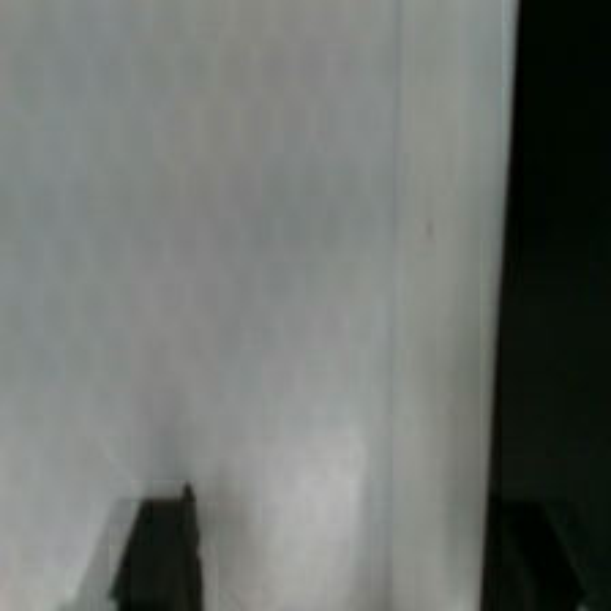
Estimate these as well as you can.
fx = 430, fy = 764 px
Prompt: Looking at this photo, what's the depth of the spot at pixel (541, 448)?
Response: 111 mm

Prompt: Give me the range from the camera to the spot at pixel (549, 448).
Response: 112 mm

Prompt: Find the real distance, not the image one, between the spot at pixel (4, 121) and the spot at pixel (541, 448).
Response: 132 mm

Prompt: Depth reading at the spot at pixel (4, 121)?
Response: 91 mm

